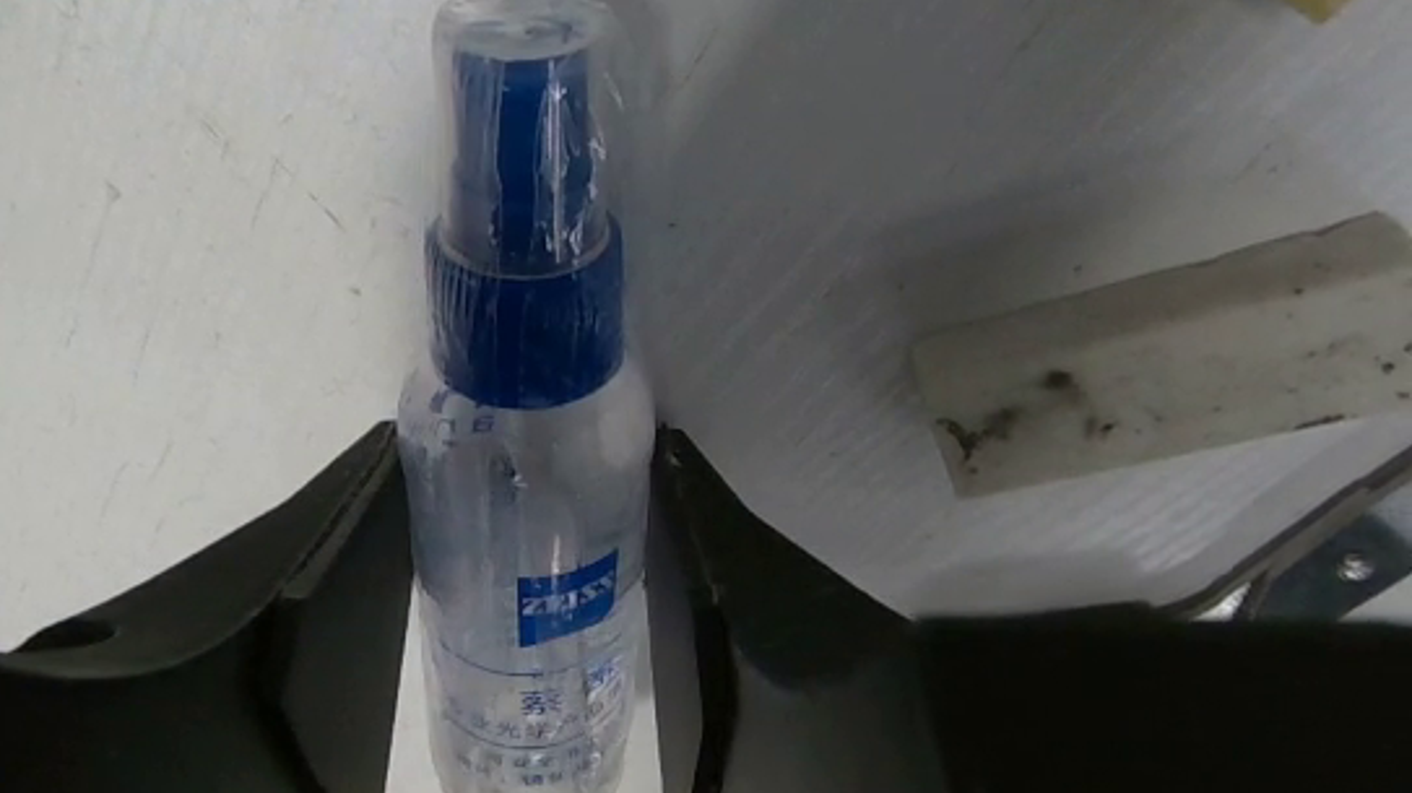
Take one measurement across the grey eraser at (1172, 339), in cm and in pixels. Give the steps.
Actual size ≈ 2.3 cm
Endpoints: (1156, 273), (1200, 450)
Size in pixels = √((1200 - 1156)² + (450 - 273)²) = 182 px
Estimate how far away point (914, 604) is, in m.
0.163
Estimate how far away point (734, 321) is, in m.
0.135
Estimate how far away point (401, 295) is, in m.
0.140
